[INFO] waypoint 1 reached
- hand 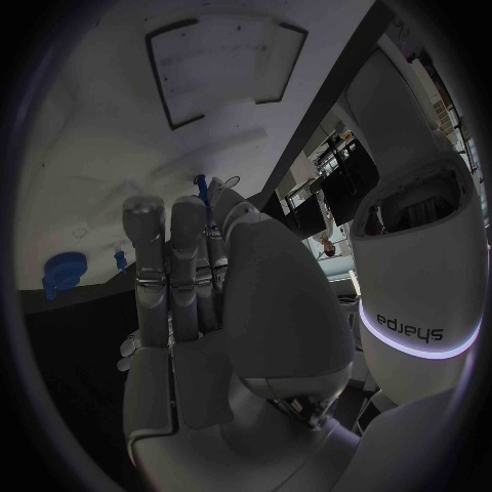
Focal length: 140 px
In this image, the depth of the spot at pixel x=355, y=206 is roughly 80.7 centimeters.
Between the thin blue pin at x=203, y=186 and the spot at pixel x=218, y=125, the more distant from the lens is the thin blue pin at x=203, y=186.
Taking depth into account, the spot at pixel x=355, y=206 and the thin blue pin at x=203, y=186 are 112.6 centimeters apart.
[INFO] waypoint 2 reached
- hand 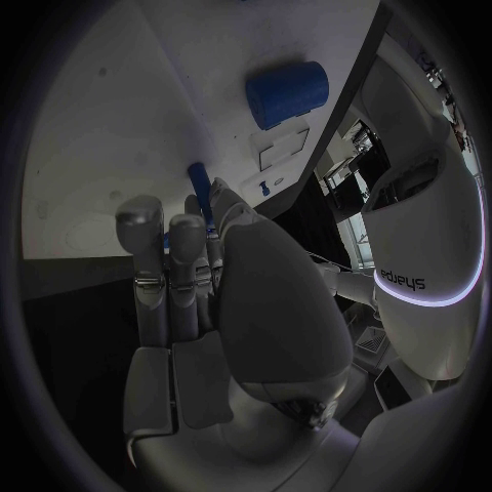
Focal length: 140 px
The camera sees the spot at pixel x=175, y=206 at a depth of 15.6 centimeters.
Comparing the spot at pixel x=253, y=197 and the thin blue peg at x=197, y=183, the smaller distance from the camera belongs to the thin blue peg at x=197, y=183.
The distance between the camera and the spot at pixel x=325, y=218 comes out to 138.5 centimeters.
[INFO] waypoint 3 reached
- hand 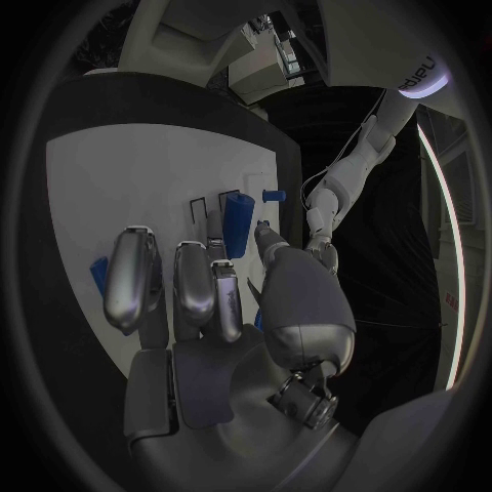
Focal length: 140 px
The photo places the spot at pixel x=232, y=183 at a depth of 19.2 centimeters.
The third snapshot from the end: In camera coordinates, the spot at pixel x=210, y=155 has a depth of 10.9 centimeters.
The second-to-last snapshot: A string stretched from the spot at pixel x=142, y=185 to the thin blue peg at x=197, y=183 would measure 4.9 centimeters.
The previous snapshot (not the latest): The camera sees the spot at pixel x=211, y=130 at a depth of 10.4 centimeters.
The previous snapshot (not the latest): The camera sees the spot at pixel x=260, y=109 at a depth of 7.8 centimeters.
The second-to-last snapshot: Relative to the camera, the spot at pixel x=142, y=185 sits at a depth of 9.6 centimeters.
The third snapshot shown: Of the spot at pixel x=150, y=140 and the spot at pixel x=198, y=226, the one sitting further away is the spot at pixel x=198, y=226.
